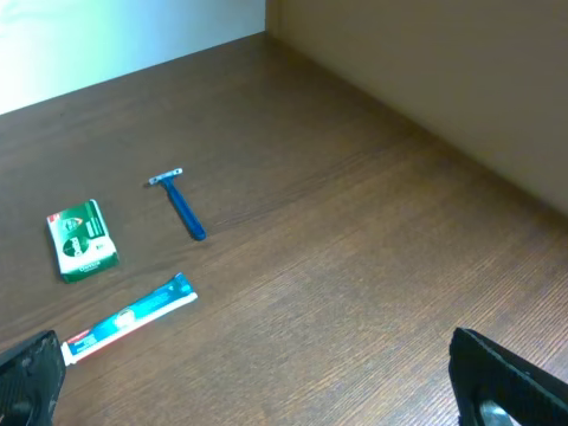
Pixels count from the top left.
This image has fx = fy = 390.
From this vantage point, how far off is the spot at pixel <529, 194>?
51.3 centimeters
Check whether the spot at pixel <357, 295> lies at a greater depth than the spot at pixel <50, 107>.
No
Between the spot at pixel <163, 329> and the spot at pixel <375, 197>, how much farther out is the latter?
13.5 centimeters
